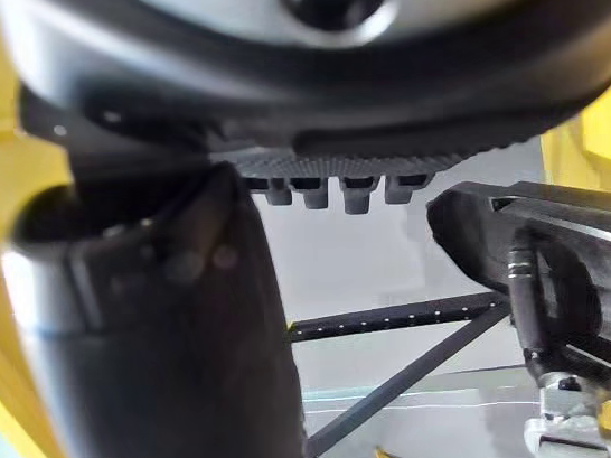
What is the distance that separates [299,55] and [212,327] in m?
0.048

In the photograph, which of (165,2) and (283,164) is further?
(283,164)

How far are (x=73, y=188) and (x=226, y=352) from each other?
0.040 m

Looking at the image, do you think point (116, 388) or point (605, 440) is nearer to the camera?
point (116, 388)

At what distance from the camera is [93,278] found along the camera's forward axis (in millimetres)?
52

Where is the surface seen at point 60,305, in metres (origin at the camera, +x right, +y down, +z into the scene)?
(-0.038, 0.012, 0.053)

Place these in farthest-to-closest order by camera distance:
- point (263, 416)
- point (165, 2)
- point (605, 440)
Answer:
point (605, 440) > point (263, 416) > point (165, 2)

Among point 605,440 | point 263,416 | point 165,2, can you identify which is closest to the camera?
point 165,2

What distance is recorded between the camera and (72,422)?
0.202 ft

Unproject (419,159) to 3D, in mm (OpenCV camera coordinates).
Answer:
(24, -15, 71)

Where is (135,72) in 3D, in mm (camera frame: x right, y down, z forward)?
(-25, -23, 50)

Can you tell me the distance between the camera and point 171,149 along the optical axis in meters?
0.061

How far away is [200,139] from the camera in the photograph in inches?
2.39

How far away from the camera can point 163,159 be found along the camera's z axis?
61mm

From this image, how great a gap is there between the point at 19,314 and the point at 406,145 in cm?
7.4

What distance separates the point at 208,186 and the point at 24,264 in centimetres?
3.0

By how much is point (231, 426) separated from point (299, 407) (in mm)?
32

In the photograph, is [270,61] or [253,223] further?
[253,223]

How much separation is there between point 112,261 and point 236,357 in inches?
1.11

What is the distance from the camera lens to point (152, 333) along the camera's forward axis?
55 millimetres

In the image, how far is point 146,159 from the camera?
0.198 feet

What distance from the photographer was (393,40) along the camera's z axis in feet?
0.166

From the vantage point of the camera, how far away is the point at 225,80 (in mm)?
52
